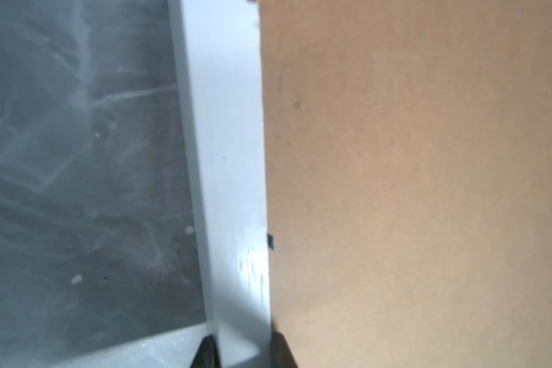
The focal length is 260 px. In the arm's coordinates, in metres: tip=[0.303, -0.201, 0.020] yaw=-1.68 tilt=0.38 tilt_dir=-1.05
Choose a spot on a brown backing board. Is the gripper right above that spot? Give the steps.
Brown backing board: at (447, 82)
Where the gripper would land: (243, 352)
Gap right in the picture ~ 0.069 m
Gap up in the picture ~ 0.087 m
Picture right, in the arm's axes = (cos(yaw), sin(yaw)) = (cos(-1.68), sin(-1.68)) = (-0.109, -0.994)
Picture up, in the arm's axes = (-sin(yaw), cos(yaw)) = (0.994, -0.109)
Move = gap right * picture right + gap up * picture up = 0.069 * (-0.109, -0.994) + 0.087 * (0.994, -0.109) = (0.079, -0.078) m
Goal = tip + move = (0.303, -0.201) + (0.079, -0.078) = (0.382, -0.279) m
Length of the move = sqrt(0.079**2 + (-0.078)**2) = 0.111 m
Lined up (within 0.02 m)? 0.111 >= 0.02, so no
